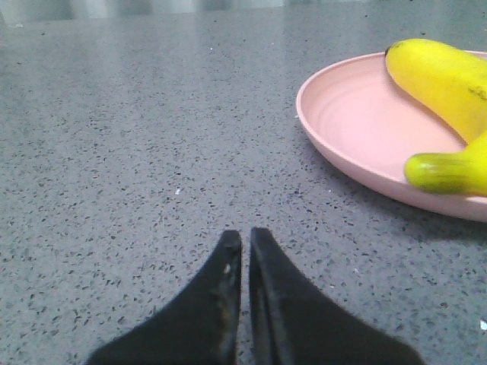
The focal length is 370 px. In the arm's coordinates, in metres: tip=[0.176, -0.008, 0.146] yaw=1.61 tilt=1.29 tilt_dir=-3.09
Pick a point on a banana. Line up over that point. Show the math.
Banana: pixel (448, 92)
Where the gripper would land: (242, 345)
Error right in the image: about 0.126 m
Error up in the image: about 0.141 m
Image right, in the arm's axes = (cos(yaw), sin(yaw)) = (cos(1.61), sin(1.61)) = (-0.039, 0.999)
Image up, in the arm's axes = (-sin(yaw), cos(yaw)) = (-0.999, -0.039)
Move = error right * image right + error up * image up = 0.126 * (-0.039, 0.999) + 0.141 * (-0.999, -0.039) = (-0.146, 0.120) m
New position = tip + move = (0.176, -0.008) + (-0.146, 0.120) = (0.030, 0.112) m
Distance to move = sqrt((-0.146)^2 + 0.120^2) = 0.189 m
Lined up already (within 0.02 m)? 0.189 >= 0.02, so no
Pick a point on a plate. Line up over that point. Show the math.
Plate: pixel (357, 126)
Where the gripper would land: (242, 345)
Error right in the image: about 0.080 m
Error up in the image: about 0.157 m
Image right, in the arm's axes = (cos(yaw), sin(yaw)) = (cos(1.61), sin(1.61)) = (-0.039, 0.999)
Image up, in the arm's axes = (-sin(yaw), cos(yaw)) = (-0.999, -0.039)
Move = error right * image right + error up * image up = 0.080 * (-0.039, 0.999) + 0.157 * (-0.999, -0.039) = (-0.160, 0.074) m
New position = tip + move = (0.176, -0.008) + (-0.160, 0.074) = (0.016, 0.066) m
Distance to move = sqrt((-0.160)^2 + 0.074^2) = 0.176 m
Lined up already (within 0.02 m)? 0.176 >= 0.02, so no
